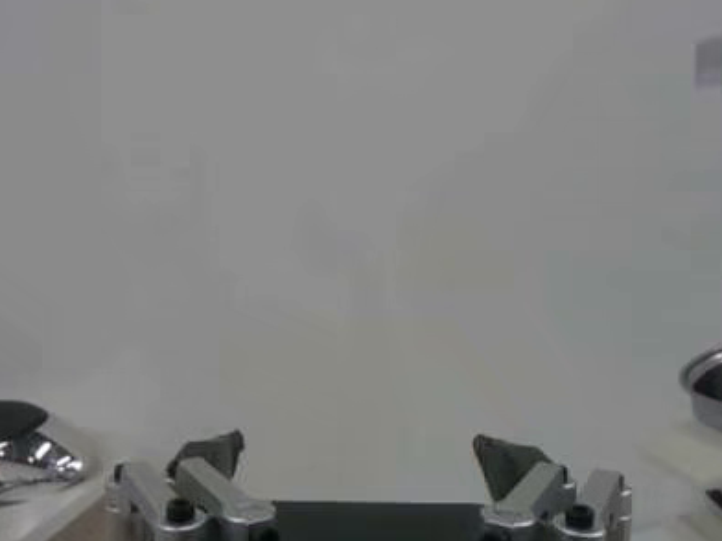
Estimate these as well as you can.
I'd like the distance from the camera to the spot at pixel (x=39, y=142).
Approximately 70.1 cm.
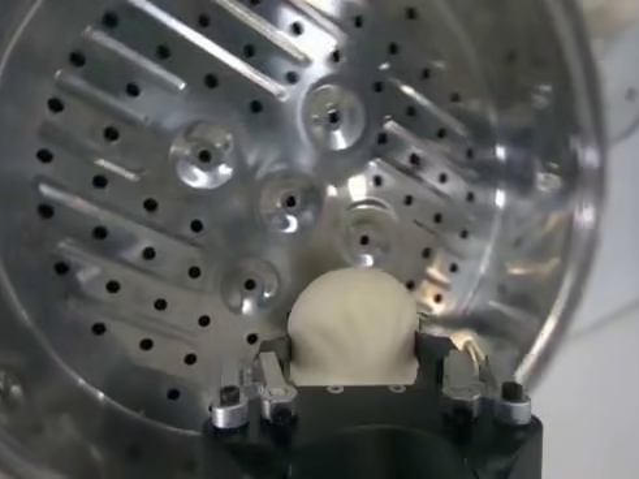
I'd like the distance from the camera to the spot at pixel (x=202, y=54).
Approximately 21.2 cm.
